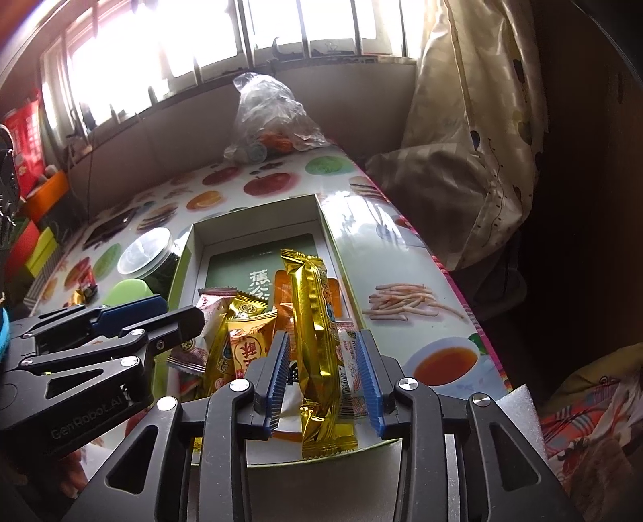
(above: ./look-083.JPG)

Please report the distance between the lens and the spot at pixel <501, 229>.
~0.413 meters.

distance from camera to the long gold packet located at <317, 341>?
~0.125 meters.

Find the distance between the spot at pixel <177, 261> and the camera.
~0.218 meters.

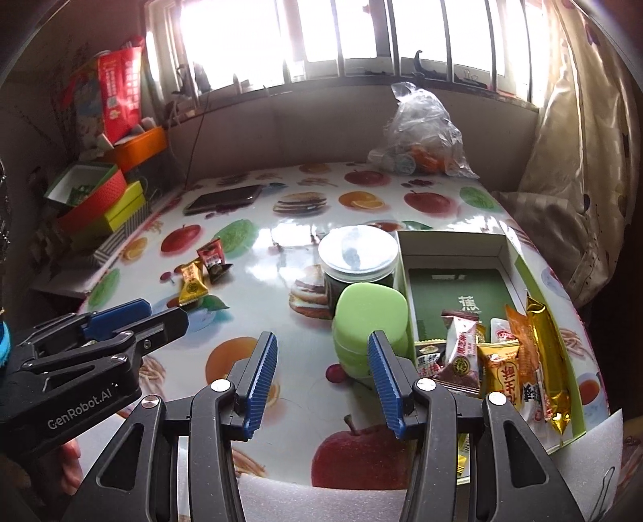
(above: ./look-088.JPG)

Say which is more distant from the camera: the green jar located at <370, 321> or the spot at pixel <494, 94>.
The spot at pixel <494, 94>.

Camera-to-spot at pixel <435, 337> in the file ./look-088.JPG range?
~0.198 meters.

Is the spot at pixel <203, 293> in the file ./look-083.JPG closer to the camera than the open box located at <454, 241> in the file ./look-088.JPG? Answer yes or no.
Yes.

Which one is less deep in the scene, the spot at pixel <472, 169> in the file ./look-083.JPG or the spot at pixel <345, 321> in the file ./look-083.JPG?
The spot at pixel <345, 321> in the file ./look-083.JPG.

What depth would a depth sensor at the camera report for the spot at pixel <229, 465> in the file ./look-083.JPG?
~0.042 meters.

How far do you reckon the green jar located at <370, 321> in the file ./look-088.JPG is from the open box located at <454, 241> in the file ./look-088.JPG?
~0.175 meters.

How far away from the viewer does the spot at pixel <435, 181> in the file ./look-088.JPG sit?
~0.444 meters.

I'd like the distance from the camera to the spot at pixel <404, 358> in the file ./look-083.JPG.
~0.159 meters.

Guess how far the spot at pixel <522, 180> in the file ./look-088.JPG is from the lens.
~0.490 meters.

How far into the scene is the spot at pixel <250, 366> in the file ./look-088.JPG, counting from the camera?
~0.092 meters.

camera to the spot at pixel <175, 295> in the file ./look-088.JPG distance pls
~0.284 meters.

